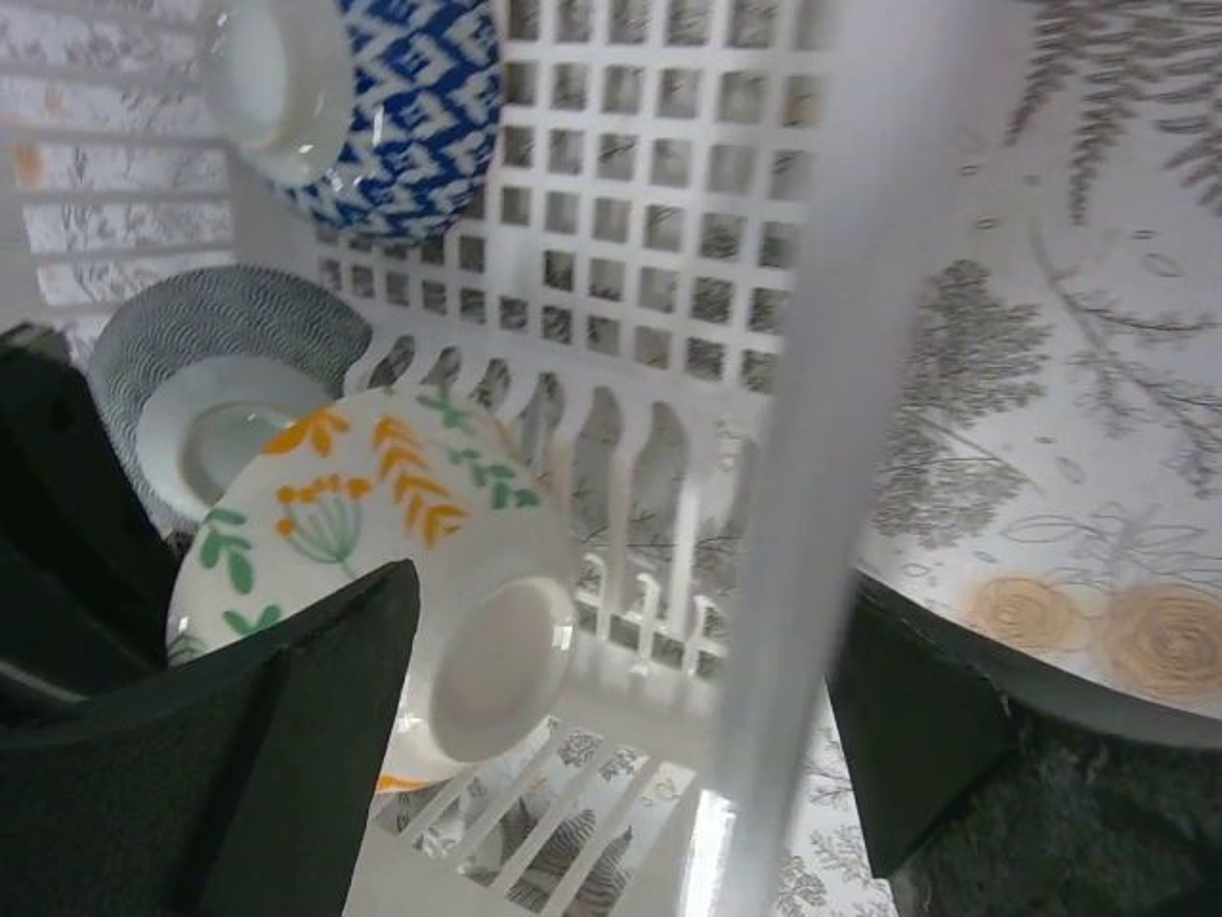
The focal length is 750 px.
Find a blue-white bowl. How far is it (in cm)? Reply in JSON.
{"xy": [363, 104], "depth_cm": 23.3}
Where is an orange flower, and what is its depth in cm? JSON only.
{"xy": [319, 421], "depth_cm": 19.2}
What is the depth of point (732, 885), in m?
0.13
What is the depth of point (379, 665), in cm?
12.7
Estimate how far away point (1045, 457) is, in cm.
22.0
